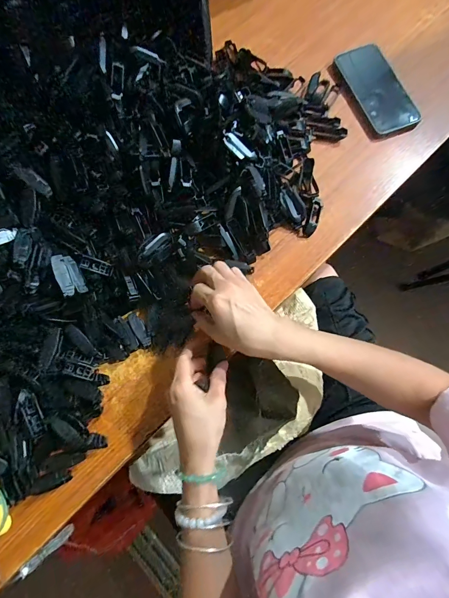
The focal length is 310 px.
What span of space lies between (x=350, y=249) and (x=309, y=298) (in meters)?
0.72

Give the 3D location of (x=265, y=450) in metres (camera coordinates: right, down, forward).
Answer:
(0.051, 0.189, 0.390)

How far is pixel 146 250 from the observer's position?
39.8 cm

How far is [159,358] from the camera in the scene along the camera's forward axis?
414 millimetres

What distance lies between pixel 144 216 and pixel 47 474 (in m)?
0.34

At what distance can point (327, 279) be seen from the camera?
0.56m

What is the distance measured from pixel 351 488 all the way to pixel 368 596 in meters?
0.09

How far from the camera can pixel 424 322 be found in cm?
104.1

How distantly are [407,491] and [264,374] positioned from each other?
1.011 feet

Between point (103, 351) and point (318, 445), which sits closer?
point (103, 351)

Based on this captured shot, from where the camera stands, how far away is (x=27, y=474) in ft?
1.19

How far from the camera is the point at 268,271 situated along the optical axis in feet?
1.43

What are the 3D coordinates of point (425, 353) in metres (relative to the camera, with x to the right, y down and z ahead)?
(0.696, 0.189, 1.089)

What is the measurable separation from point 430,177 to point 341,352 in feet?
2.33

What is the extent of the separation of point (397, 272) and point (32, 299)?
3.411 ft

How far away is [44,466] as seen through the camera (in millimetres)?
366

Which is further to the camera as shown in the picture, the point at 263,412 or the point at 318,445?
the point at 263,412

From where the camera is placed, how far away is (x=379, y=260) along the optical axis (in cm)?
107.0

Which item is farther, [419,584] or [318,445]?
[318,445]

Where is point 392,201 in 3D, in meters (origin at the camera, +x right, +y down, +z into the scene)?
(0.496, -0.287, 0.929)

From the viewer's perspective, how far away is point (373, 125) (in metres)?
0.48

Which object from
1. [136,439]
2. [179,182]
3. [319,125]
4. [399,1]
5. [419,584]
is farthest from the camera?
[399,1]

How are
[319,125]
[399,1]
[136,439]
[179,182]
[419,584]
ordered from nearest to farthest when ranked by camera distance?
1. [419,584]
2. [136,439]
3. [179,182]
4. [319,125]
5. [399,1]
